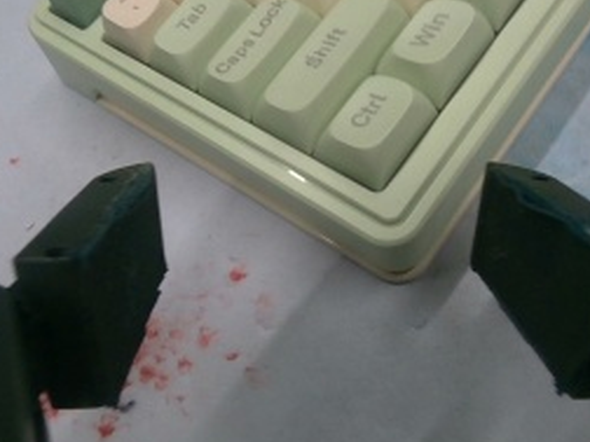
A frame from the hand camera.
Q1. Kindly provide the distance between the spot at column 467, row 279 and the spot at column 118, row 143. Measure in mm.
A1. 116 millimetres

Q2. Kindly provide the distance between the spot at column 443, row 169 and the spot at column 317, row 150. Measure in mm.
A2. 27 millimetres

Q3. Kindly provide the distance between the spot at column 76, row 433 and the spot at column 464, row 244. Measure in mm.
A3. 108 millimetres

